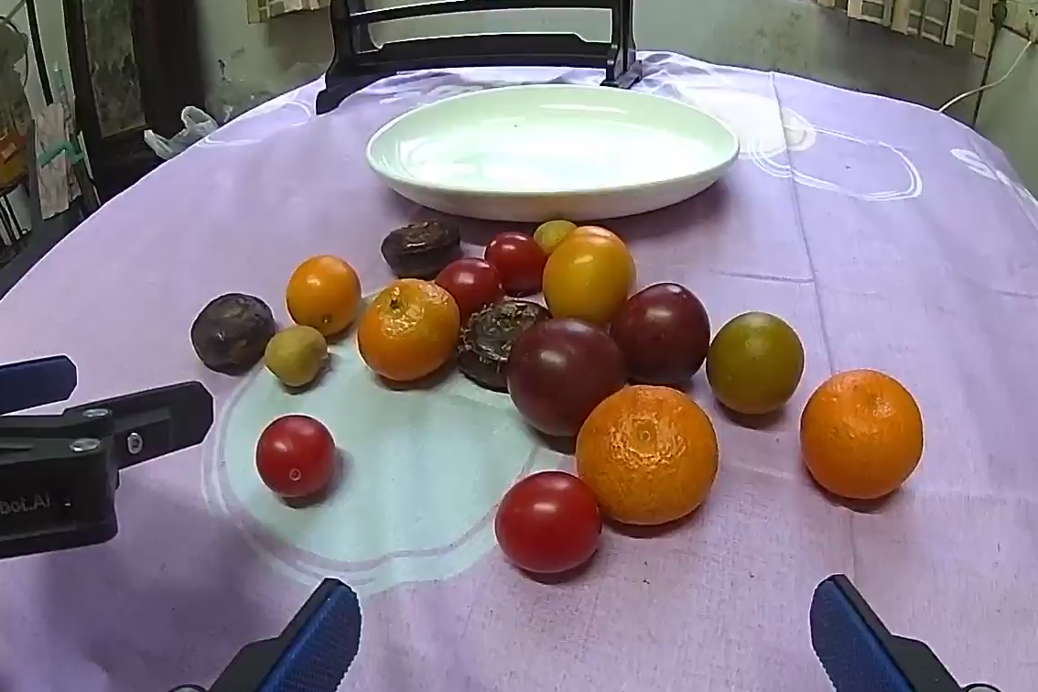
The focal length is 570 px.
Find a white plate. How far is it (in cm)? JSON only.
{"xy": [515, 153], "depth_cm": 38.8}
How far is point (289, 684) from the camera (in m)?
0.076
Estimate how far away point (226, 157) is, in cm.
43.4
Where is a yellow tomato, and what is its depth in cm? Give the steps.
Position in the image: (591, 269)
Opposite edges: (545, 266), (634, 282)
Apparent span = √((634 - 545)² + (282 - 266)²) = 90 px
True span ≈ 3.6 cm
Depth = focal length × true span / apparent span = 570 × 3.6 / 90 = 22.8 cm
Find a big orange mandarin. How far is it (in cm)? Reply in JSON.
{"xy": [408, 331], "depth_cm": 20.7}
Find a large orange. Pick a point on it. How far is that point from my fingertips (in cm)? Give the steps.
Where the fingertips would meet: at (592, 579), depth ≈ 12.9 cm
Large orange: at (647, 447), depth ≈ 16.4 cm
Forward = object depth - fingertip depth = 16.4 - 12.9 = 3.5 cm
Right of the fingertips ≈ 1.6 cm
Down from the fingertips ≈ -3.0 cm
Straight-line distance = √(forward² + right² + down²) = √(3.5² + 1.6² + (-3.0)²) = 4.9 cm
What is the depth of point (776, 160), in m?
0.390
